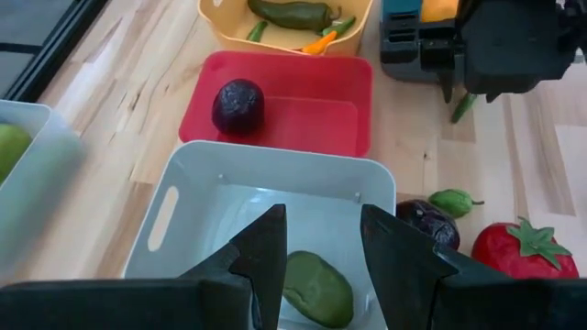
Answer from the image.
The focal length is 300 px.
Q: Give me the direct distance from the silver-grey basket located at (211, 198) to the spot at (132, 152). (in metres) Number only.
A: 0.129
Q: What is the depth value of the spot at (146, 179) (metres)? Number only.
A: 0.345
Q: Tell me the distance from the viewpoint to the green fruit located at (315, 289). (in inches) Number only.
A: 9.2
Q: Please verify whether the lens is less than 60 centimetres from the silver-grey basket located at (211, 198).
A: Yes
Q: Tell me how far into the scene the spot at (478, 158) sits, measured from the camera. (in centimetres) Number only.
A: 32.7
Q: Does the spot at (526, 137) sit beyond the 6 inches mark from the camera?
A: Yes
